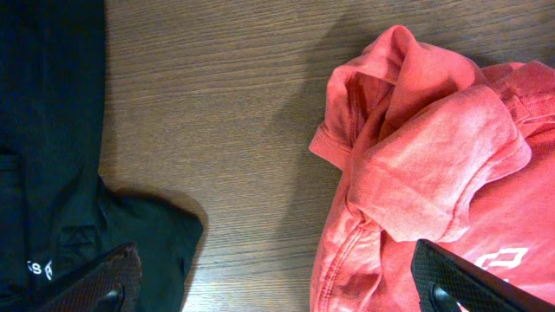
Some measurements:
lateral correction for the black garment near [66, 221] ... Left.
the T-shirt near [436, 128] L-R distance from jaws ... 9.7 cm right.
TCP to the T-shirt near [436, 128] along tool axis ... 9.0 cm.
